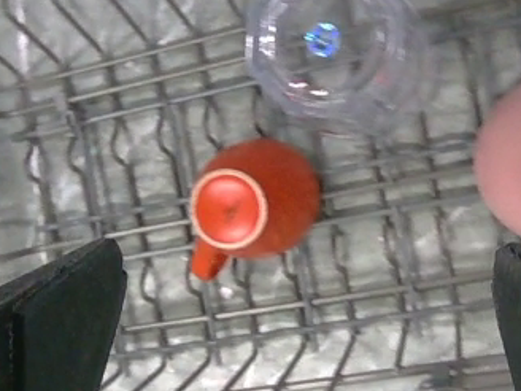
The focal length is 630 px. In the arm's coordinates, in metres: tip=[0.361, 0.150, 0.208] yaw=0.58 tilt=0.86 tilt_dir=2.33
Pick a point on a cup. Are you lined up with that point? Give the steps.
Cup: pixel (253, 204)
Spot straight below the gripper: (400, 196)
Gap right in the picture ≈ -0.061 m
Gap up in the picture ≈ 0.000 m
Picture right, in the arm's axes = (cos(yaw), sin(yaw)) = (cos(0.58), sin(0.58)) = (0.836, 0.548)
Picture up, in the arm's axes = (-sin(yaw), cos(yaw)) = (-0.548, 0.836)
Move = gap right × picture right + gap up × picture up = -0.061 × (0.836, 0.548) + 0.000 × (-0.548, 0.836) = (-0.051, -0.033) m
Goal = tip + move = (0.361, 0.150) + (-0.051, -0.033) = (0.310, 0.117) m
Distance to move = √((-0.051)² + (-0.033)²) = 0.061 m
Lined up (within 0.02 m)? 0.061 ≥ 0.02, so no
